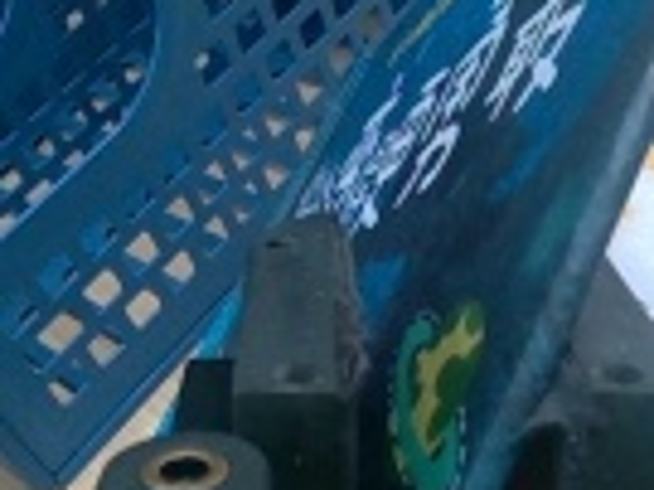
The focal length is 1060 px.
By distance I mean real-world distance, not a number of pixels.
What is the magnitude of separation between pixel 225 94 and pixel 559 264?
0.911 ft

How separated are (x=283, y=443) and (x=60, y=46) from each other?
1.102 ft

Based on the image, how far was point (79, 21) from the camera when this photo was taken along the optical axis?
39.4 centimetres

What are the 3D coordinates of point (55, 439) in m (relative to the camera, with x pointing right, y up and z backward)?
(-0.087, -0.062, -0.339)

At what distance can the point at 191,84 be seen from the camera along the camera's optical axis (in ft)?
1.092

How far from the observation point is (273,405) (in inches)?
3.04

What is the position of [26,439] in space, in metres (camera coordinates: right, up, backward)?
(-0.094, -0.061, -0.329)

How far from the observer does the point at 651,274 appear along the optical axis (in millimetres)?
337

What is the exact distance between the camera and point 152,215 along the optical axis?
0.340m

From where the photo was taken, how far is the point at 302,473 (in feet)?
0.256

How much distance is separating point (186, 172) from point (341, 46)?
0.079 m

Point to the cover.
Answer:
(515, 123)

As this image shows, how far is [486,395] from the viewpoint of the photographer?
0.078 m

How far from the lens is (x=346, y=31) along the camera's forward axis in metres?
0.380
